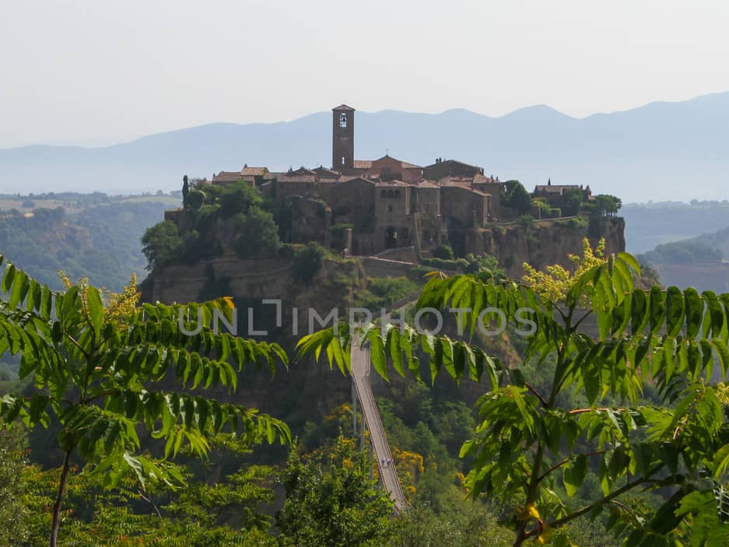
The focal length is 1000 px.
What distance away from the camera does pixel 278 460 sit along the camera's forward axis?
65.7 m

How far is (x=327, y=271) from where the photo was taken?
74.8 metres

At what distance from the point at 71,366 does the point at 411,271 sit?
227 ft

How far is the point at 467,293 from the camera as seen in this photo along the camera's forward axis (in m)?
5.12

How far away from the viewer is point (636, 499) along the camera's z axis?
858 centimetres

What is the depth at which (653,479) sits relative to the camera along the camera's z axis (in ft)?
16.9

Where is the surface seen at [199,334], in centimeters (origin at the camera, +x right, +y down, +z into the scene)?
(-103, 38, 619)

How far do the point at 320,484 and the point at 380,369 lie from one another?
18.8 metres

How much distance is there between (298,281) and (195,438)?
69.8 m

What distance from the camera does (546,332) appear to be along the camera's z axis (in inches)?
203

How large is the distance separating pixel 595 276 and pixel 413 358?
40.7 inches

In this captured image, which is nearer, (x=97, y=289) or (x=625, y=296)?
(x=625, y=296)

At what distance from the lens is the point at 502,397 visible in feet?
16.3

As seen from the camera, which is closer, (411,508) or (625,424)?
(625,424)

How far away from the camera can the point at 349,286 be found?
72.8m

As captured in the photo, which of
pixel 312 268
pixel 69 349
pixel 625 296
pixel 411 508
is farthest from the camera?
pixel 312 268

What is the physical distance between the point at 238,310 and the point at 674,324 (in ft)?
235

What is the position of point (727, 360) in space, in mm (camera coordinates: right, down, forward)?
(1866, 450, 5128)

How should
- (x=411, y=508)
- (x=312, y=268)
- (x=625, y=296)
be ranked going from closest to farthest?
(x=625, y=296)
(x=411, y=508)
(x=312, y=268)

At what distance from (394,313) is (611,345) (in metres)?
46.1

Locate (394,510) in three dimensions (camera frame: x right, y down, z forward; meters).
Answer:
(0.99, 7.93, 33.06)

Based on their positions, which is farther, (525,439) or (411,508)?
(411,508)

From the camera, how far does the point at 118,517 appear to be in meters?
19.4
